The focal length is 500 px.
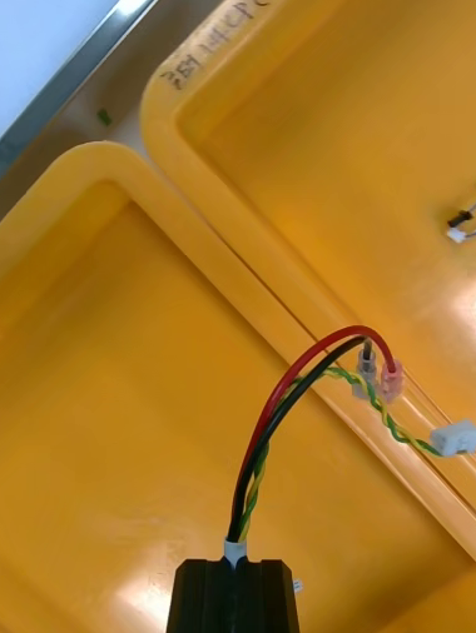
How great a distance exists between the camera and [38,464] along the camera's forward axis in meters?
0.294

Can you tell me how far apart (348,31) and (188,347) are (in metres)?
0.180

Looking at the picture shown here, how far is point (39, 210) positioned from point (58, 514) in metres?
0.196

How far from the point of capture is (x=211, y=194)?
0.200 metres

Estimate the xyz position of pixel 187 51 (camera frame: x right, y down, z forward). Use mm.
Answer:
(-19, -100, 188)

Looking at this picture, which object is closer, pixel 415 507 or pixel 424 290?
pixel 424 290

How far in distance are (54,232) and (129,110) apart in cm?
8.7

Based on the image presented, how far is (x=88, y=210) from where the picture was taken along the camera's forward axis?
224 mm

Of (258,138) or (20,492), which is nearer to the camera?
(258,138)

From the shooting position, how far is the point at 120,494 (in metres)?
0.297

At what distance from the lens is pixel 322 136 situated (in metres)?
0.256

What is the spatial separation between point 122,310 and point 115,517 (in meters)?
0.130

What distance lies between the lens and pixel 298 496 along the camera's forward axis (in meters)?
0.295

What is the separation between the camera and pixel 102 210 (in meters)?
0.241

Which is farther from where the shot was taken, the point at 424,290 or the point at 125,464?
the point at 125,464

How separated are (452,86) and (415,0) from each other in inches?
1.74

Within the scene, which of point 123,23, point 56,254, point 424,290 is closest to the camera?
point 123,23

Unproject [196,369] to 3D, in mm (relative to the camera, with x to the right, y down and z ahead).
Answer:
(-24, 30, 281)

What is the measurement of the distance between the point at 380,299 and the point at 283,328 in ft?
0.281

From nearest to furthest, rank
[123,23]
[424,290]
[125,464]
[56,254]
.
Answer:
1. [123,23]
2. [56,254]
3. [424,290]
4. [125,464]

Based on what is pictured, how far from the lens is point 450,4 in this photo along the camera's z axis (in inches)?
9.54

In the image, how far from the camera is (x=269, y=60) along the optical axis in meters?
0.243

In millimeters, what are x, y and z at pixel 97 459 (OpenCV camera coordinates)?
(-84, 86, 293)
